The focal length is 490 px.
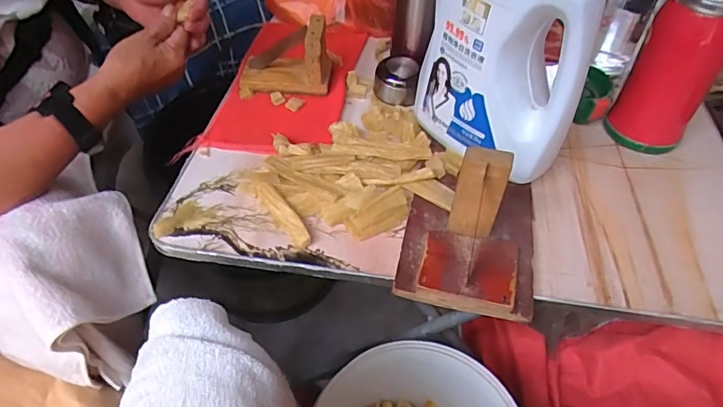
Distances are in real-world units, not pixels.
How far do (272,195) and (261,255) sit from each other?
0.064 m

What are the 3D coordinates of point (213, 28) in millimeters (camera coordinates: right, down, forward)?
(-248, -294, 830)

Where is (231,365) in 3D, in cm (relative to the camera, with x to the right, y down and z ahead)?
(-9.9, 12.3, 37.7)

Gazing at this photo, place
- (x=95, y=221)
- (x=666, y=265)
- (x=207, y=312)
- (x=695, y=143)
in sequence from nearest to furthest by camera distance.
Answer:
(x=207, y=312), (x=666, y=265), (x=95, y=221), (x=695, y=143)

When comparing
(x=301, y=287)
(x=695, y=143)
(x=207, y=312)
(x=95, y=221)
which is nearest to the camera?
(x=207, y=312)

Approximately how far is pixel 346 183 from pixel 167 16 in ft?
0.985

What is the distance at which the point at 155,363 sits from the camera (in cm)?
37.2

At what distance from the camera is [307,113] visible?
23.75 inches

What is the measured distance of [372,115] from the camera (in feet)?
1.978

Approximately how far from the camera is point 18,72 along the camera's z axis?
0.604 m

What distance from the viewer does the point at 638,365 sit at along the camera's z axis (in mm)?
767

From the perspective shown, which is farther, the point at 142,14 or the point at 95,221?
the point at 142,14

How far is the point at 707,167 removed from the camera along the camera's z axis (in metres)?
0.552

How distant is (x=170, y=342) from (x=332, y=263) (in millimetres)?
153

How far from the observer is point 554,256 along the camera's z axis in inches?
18.39

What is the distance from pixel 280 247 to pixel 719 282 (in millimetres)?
406

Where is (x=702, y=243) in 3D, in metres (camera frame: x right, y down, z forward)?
(0.337, 0.039, 0.489)

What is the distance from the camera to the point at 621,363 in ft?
2.559

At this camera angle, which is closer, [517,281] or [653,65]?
[517,281]

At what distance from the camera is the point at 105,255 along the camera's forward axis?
521 millimetres

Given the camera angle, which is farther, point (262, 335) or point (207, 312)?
point (262, 335)

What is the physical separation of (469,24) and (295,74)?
0.907 ft

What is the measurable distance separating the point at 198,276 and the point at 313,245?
55.4 centimetres
